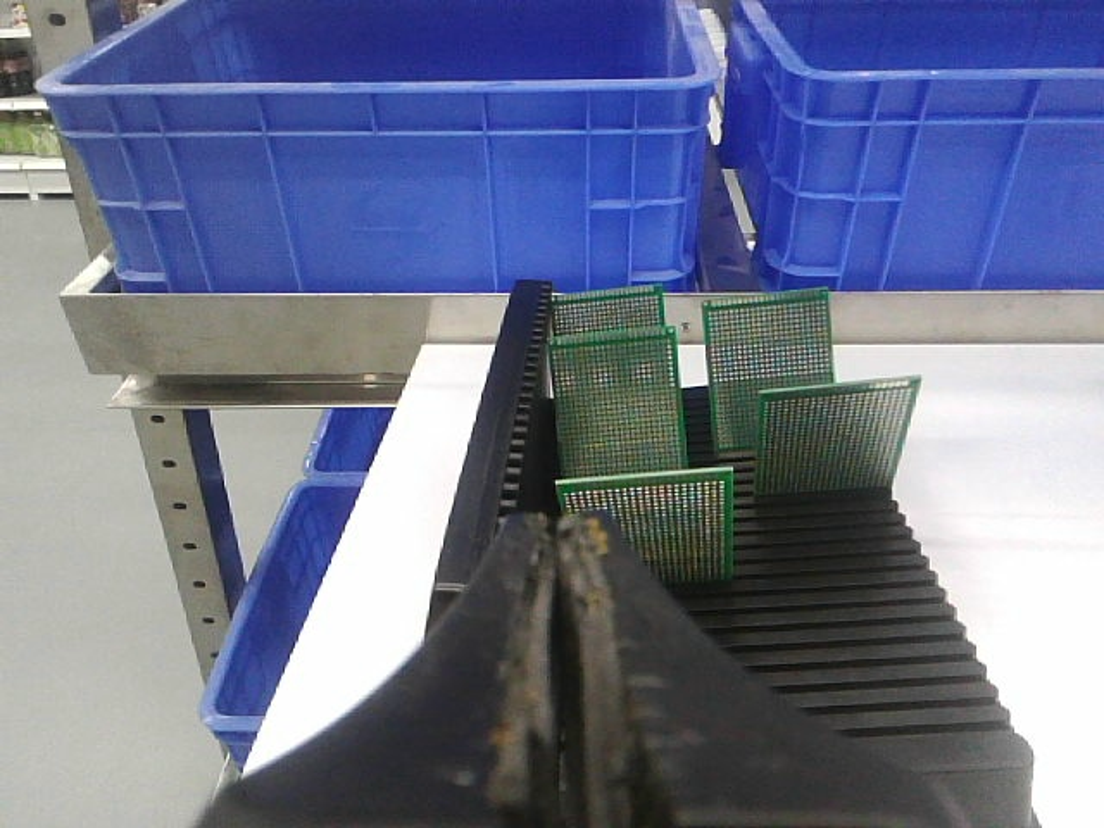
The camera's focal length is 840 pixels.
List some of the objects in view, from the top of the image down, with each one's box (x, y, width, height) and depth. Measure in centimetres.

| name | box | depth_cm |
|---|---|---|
| blue plastic crate | [723, 0, 381, 290] | 52.5 |
| blue plastic crate | [38, 0, 680, 292] | 53.9 |
| metal shelf frame | [60, 255, 1044, 423] | 62.1 |
| black slotted rack | [435, 359, 598, 469] | 31.8 |
| blue plastic crate | [200, 476, 161, 290] | 90.0 |

